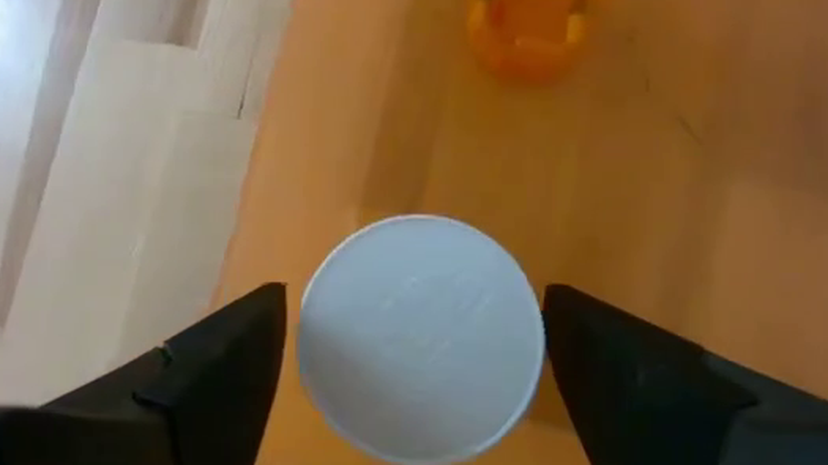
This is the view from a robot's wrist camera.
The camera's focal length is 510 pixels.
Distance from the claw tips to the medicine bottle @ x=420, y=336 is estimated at 1.2 cm.
